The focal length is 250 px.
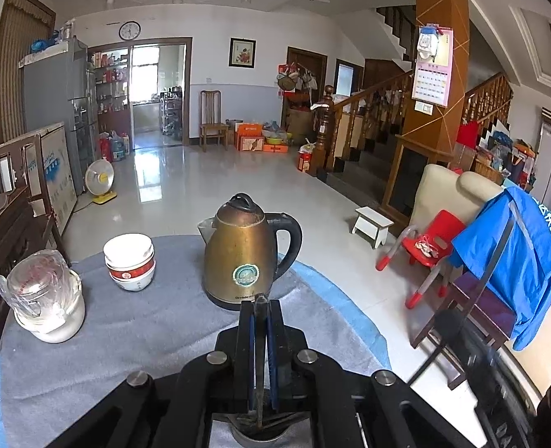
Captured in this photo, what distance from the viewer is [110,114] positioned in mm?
3224

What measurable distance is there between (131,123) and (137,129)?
11.19 inches

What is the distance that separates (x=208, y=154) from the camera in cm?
373.1

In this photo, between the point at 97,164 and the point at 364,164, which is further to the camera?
the point at 364,164

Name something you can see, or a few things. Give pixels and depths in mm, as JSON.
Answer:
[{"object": "grey-clothed table", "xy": [133, 352], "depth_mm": 384}]

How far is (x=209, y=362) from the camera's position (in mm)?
72

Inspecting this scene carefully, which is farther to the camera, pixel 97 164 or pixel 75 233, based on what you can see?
pixel 97 164

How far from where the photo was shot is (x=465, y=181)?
4.236 ft

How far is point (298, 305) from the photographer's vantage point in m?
0.556

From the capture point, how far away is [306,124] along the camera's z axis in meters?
4.412

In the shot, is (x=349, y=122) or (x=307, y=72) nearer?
(x=349, y=122)

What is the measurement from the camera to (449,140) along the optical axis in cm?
170.2

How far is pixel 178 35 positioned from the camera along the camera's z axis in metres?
3.149

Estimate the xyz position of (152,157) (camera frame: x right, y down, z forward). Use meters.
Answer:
(-1.830, -1.039, 3.434)

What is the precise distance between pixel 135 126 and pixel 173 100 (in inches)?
31.98

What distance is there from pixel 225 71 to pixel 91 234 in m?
3.603

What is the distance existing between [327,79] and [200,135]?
2917mm

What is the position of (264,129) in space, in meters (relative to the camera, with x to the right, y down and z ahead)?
(-0.170, -1.693, 4.322)
